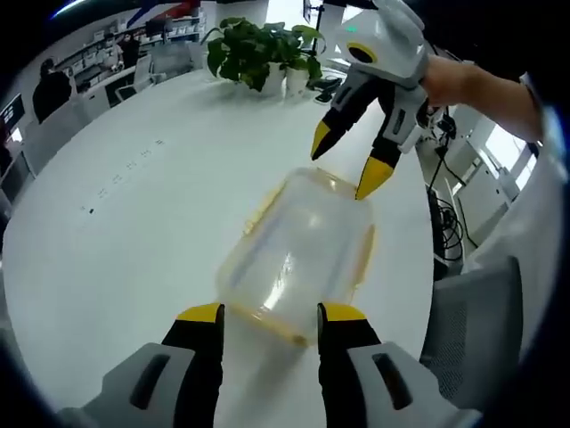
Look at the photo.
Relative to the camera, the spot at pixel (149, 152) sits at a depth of 31.5 cm.
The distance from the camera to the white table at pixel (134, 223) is 22.3 cm.
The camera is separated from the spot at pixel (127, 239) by 20.7 cm.
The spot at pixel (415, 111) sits 11.6 cm from the camera.
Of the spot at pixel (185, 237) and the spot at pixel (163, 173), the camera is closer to the spot at pixel (185, 237).
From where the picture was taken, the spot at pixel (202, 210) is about 25.3 cm away.
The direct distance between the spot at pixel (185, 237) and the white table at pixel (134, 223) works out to 9.9 cm.
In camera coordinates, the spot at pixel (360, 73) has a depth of 15.0 cm.
